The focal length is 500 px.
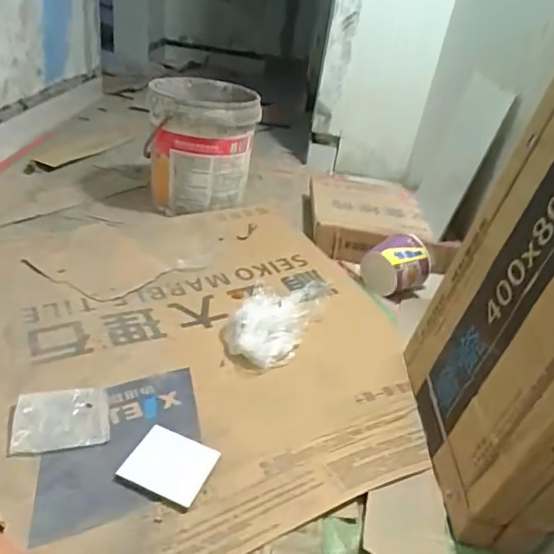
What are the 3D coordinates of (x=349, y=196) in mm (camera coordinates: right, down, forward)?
(244, -269, 1680)

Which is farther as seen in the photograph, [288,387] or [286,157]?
[286,157]

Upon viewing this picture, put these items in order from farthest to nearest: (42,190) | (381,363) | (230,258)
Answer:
(42,190), (230,258), (381,363)

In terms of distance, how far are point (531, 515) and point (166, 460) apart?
500 mm

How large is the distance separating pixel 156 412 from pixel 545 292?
601 mm

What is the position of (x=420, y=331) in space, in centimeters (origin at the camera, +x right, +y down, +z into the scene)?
(28.6, 10.8, 99.7)

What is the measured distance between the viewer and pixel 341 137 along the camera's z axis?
6.645ft

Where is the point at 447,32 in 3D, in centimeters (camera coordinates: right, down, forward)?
(69.7, -100.1, 205.3)

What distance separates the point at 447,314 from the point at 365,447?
29.1 centimetres

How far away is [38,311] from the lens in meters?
0.984

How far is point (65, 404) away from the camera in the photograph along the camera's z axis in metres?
0.784

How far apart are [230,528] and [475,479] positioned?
0.341m

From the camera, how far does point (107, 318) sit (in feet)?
3.260

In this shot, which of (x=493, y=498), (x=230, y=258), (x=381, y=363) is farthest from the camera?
(x=230, y=258)

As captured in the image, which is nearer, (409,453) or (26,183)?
(409,453)

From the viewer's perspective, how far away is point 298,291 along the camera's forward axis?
1.140 m

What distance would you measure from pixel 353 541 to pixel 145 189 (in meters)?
1.219

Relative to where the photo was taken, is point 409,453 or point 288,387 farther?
point 288,387

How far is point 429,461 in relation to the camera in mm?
802

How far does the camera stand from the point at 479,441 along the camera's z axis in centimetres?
71.0

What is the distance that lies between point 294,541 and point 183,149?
3.242 ft

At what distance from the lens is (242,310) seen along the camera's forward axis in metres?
1.000

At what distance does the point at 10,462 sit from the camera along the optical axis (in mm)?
694
